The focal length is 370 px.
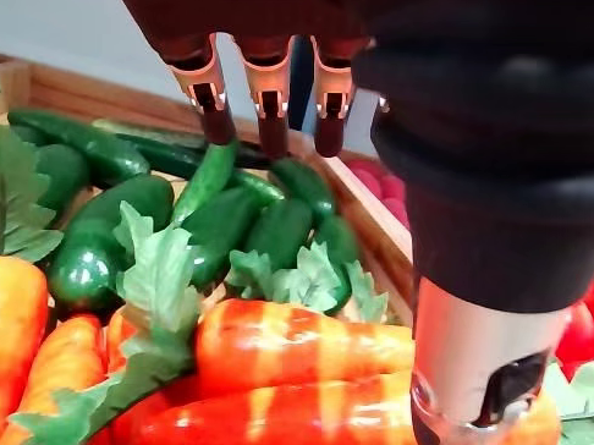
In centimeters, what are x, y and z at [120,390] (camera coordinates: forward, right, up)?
(13.1, -6.3, -6.0)

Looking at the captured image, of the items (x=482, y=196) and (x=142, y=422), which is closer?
(x=482, y=196)

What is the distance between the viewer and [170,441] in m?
0.131

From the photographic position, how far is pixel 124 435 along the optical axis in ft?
0.449

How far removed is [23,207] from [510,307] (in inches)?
9.75

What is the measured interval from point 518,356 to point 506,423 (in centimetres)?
1.9

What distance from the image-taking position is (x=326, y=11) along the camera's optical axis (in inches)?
3.40

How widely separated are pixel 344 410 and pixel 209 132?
133 mm

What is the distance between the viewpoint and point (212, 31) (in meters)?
0.101

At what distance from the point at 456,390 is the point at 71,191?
1.021ft

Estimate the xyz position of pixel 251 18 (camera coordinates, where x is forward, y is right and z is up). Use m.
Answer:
(0.093, -0.011, 0.049)

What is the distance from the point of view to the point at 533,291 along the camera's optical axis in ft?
0.194

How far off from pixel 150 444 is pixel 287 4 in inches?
5.72

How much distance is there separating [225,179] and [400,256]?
178mm

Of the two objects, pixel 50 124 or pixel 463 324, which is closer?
pixel 463 324

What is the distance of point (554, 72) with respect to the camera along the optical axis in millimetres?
44

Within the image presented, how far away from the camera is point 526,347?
65mm

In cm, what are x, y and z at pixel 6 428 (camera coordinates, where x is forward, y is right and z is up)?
(14.0, -10.9, -7.8)

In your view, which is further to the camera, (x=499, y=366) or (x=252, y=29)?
(x=252, y=29)

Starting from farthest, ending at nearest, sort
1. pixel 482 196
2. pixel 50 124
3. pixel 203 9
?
pixel 50 124 > pixel 203 9 > pixel 482 196

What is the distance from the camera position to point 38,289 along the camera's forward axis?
7.43 inches

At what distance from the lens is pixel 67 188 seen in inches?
11.59

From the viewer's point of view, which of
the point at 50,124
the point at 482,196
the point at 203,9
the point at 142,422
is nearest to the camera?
the point at 482,196
